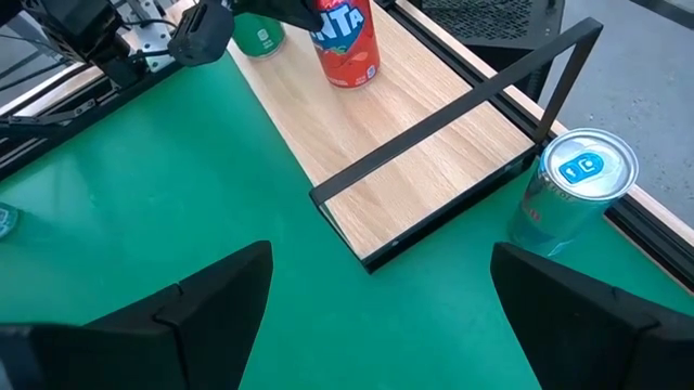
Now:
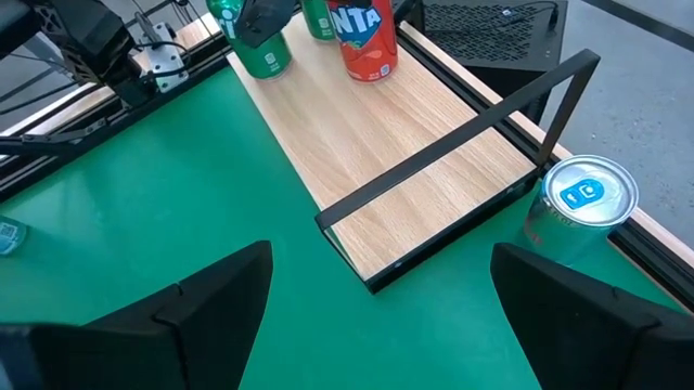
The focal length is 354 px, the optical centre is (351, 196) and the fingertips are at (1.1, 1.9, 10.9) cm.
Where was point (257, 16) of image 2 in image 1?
out of view
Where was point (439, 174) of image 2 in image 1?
[436, 152]
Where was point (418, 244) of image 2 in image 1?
[414, 222]
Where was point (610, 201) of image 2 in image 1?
[609, 174]
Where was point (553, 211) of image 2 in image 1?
[552, 186]
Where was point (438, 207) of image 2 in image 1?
[435, 185]
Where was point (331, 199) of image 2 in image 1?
[325, 176]
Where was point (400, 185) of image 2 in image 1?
[395, 161]
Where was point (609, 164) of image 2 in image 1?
[609, 137]
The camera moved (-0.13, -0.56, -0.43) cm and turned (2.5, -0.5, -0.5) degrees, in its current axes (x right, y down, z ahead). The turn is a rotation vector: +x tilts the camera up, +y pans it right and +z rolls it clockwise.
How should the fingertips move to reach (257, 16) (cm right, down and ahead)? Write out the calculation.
In image 1: out of view, so can't triangulate
Depth by eye ≈ 23.4 cm
Right of the camera ≈ -6.3 cm
Down from the camera ≈ -12.1 cm
Offset = (right, down, depth) - fingertips = (-6.3, -12.1, 23.4) - (1.1, 1.9, 10.9) = (-7.4, -14.0, 12.5) cm
Between the fingers? no
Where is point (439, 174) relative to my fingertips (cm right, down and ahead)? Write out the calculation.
In image 1: (436, 152)
Lens distortion: small
Corrected for the turn = (436, 152) rotated by (-2.5, 0.5, 0.5) degrees = (439, 168)
Parallax in y = 168 - 174 = -6 px, too small to triangulate
Depth by eye ≈ 35.2 cm
Right of the camera = (x - centre x) × depth / focal length = (439 - 351) × 35.2 / 354 = 8.8 cm
Down from the camera = (y - centre y) × depth / focal length = (174 - 196) × 35.2 / 354 = -2.2 cm
Offset = (right, down, depth) - fingertips = (8.8, -2.2, 35.2) - (1.1, 1.9, 10.9) = (7.7, -4.1, 24.3) cm
Between the fingers? no
